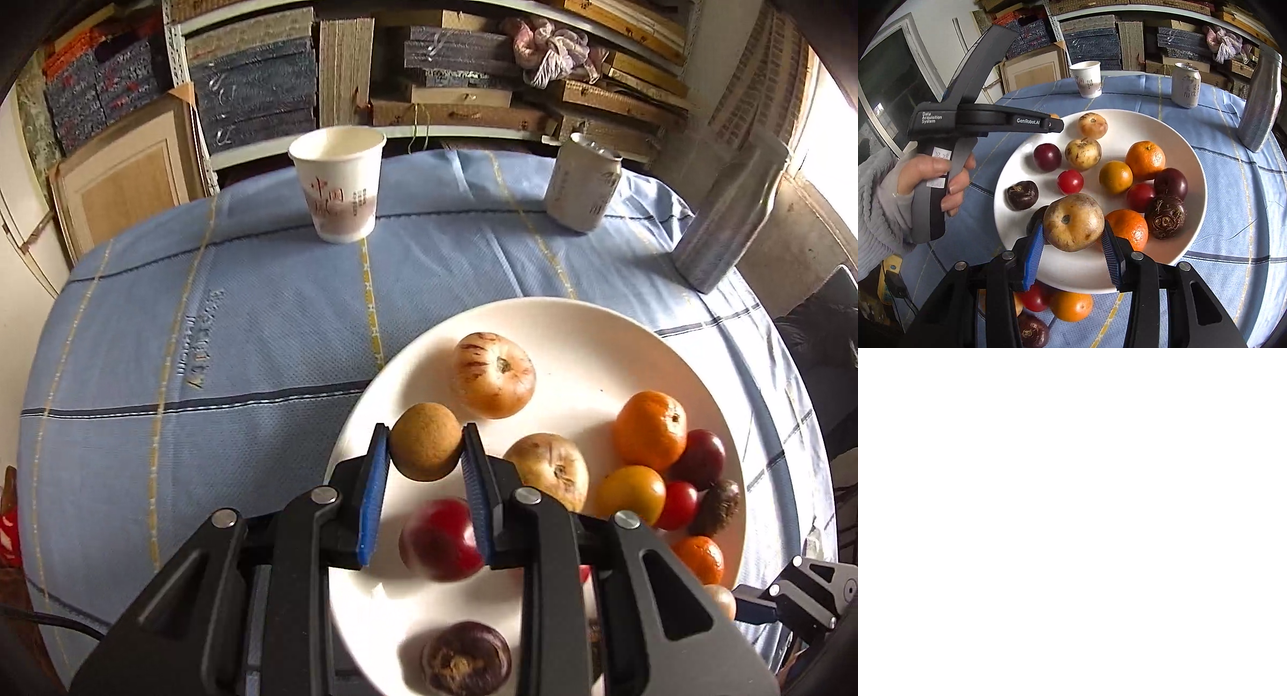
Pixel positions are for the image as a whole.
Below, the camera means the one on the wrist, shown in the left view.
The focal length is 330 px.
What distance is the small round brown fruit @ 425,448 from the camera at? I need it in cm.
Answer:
10.7
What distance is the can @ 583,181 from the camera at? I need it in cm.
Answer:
24.4
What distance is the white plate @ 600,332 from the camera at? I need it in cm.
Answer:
19.1
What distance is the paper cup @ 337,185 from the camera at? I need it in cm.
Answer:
20.6
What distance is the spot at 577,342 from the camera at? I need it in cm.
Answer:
19.3
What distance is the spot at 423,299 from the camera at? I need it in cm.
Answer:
22.9
